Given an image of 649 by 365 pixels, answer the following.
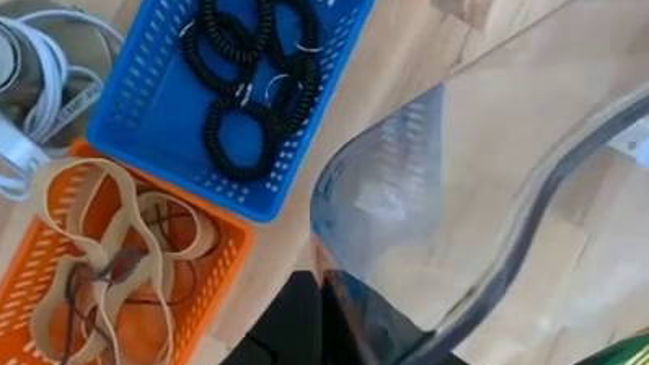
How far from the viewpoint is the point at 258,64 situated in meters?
0.341

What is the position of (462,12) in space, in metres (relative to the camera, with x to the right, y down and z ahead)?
(0.089, -0.111, 0.362)

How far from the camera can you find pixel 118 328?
1.064 ft

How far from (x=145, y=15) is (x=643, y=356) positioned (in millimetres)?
268

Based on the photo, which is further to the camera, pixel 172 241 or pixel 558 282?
pixel 558 282

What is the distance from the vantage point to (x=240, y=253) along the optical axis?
11.43 inches

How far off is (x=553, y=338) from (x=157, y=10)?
0.333m

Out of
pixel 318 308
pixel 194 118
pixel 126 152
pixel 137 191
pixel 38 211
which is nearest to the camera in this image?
pixel 318 308

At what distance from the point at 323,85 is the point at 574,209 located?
0.198m

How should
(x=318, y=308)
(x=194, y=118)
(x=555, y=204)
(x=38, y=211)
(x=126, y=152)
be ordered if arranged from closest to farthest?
(x=318, y=308) → (x=38, y=211) → (x=126, y=152) → (x=194, y=118) → (x=555, y=204)

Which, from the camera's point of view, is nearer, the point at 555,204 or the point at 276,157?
the point at 276,157

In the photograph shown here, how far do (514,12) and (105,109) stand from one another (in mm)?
268

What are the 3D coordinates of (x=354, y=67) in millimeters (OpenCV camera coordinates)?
(19, -75, 355)

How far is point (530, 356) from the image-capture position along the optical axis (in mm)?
374

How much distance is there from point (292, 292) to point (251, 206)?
8.36 inches

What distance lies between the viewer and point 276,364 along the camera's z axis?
6.5 centimetres

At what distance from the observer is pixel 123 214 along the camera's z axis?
1.006 ft

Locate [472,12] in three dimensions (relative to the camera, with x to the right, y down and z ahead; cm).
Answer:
(9.5, -11.2, 36.3)

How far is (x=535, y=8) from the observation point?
0.368m

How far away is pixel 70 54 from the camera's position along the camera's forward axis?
0.310m

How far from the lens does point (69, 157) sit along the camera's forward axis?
27.5 centimetres

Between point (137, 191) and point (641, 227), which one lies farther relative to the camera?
point (641, 227)
